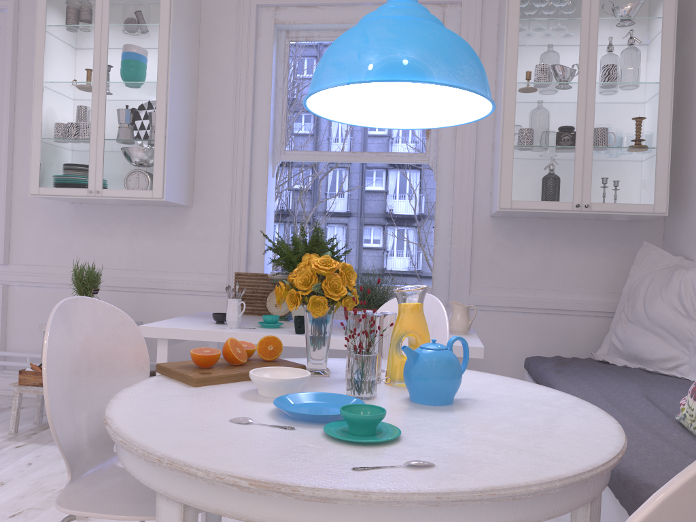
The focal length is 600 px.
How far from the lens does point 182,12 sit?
3458mm

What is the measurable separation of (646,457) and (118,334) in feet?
4.59

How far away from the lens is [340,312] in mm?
3583

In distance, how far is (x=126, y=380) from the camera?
61.7 inches

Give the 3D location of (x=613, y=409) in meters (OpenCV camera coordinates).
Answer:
(0.90, 0.50, 2.04)

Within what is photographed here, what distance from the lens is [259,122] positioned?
3.70 metres

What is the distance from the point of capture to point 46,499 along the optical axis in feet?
7.47

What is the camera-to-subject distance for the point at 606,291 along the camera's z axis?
3378 mm

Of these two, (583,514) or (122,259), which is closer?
(583,514)

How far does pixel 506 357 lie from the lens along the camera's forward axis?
345 centimetres

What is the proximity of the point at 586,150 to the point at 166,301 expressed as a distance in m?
2.56

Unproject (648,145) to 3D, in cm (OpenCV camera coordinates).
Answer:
(148, -57, 298)

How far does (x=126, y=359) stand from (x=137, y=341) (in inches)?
2.2

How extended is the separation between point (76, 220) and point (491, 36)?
109 inches

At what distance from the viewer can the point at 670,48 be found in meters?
2.96

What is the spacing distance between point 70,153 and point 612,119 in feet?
9.56

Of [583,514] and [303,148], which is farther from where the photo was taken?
[303,148]

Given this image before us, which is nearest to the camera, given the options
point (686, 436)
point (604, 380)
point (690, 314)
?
point (686, 436)

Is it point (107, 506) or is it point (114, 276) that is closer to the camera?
point (107, 506)

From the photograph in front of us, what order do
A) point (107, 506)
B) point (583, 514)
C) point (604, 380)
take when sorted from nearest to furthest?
point (583, 514) < point (107, 506) < point (604, 380)

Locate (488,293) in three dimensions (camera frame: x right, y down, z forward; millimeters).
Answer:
(806, 189, 3461)

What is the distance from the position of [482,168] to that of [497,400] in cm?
223

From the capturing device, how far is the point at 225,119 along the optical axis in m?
3.69
